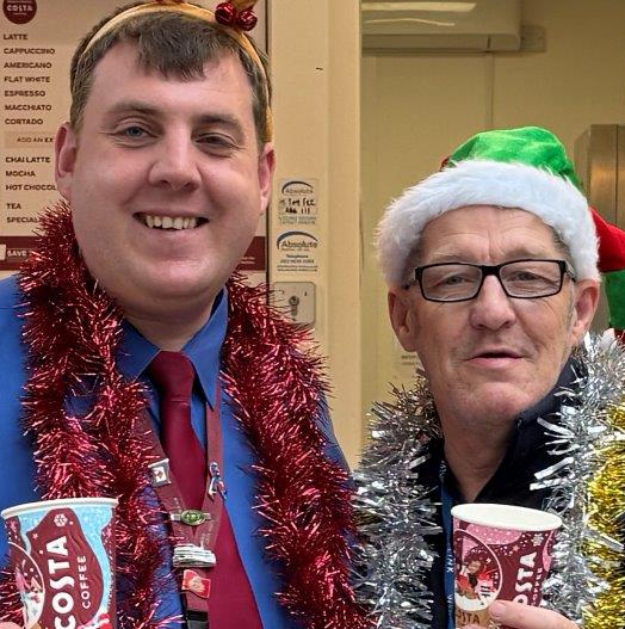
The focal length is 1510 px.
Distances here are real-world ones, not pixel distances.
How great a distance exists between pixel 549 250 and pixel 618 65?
7.22m

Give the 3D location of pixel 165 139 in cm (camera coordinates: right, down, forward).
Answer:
(-16, -19, 168)

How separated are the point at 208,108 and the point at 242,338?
34cm

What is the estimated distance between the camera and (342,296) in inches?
150

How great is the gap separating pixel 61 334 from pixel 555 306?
58 cm

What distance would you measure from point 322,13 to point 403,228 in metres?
2.02

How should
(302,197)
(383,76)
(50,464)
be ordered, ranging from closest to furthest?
(50,464) → (302,197) → (383,76)

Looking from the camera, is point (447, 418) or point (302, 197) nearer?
point (447, 418)

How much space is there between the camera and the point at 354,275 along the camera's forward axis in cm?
382

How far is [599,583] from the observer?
5.42 feet

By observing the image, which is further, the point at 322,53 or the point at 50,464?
the point at 322,53

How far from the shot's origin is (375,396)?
8.53 metres

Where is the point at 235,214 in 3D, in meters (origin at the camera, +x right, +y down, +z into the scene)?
(-0.09, -0.11, 1.72)

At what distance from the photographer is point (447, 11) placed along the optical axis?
8.64 metres

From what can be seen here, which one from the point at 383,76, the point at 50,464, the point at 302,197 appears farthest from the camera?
the point at 383,76

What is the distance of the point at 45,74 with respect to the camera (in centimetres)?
372

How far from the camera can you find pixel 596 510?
169 centimetres

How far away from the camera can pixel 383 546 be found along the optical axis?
183 cm

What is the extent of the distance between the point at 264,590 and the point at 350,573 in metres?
0.14

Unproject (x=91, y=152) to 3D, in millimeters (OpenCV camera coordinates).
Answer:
(-248, -182, 1707)

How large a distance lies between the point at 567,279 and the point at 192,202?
0.46 metres

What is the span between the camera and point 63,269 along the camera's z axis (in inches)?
68.6

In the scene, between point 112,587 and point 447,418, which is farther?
point 447,418
